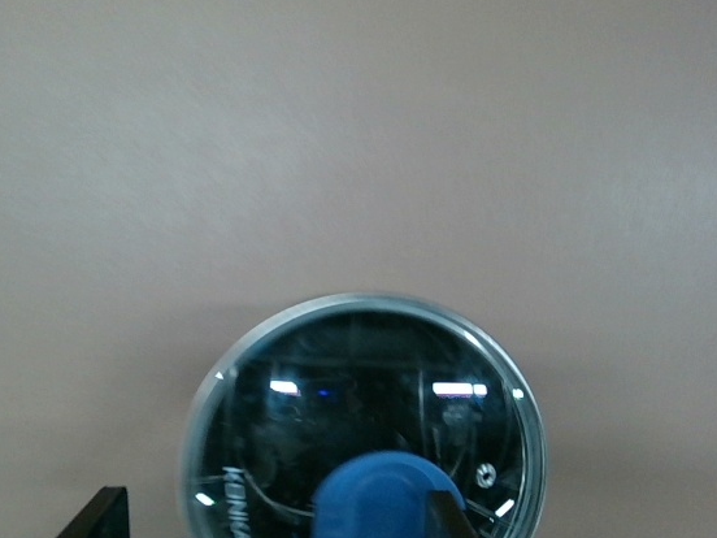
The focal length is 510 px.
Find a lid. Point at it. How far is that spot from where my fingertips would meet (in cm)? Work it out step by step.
Where the fingertips would meet: at (279, 498), depth ≈ 16.4 cm
Lid: at (346, 377), depth ≈ 22.7 cm
Forward = object depth − fingertip depth = 22.7 − 16.4 = 6.3 cm
Right of the fingertips ≈ 2.6 cm
Down from the fingertips ≈ -3.1 cm
Distance = √(forward² + right² + down²) = √(6.3² + 2.6² + (-3.1)²) = 7.5 cm
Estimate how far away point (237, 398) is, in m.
0.228
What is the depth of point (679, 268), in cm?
32.3
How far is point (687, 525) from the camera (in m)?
0.340
